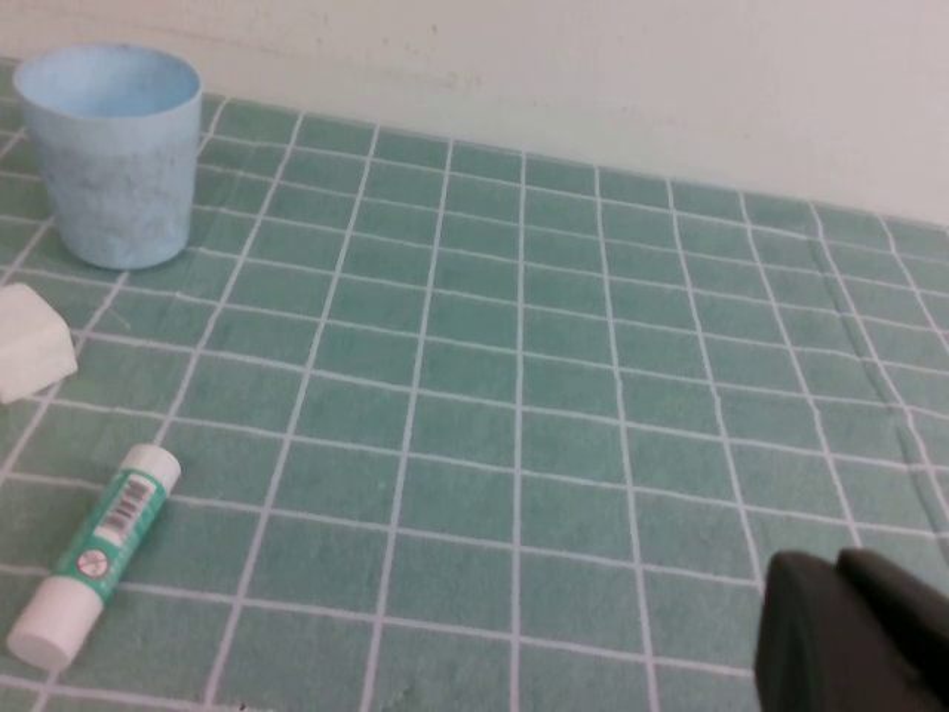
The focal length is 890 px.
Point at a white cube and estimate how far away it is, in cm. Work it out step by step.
Pixel: (31, 340)
Edges: (38, 295), (38, 390)
Apparent span = 390 − 295 = 95 px
True span ≈ 3.9 cm
Distance = focal length × true span / apparent span = 890 × 3.9 / 95 = 36.5 cm
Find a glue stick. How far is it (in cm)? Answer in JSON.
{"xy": [94, 555], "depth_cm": 29.2}
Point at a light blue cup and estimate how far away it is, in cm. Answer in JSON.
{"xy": [117, 153], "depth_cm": 38.6}
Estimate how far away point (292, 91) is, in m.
0.59
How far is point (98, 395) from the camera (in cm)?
37.1
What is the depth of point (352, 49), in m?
0.57
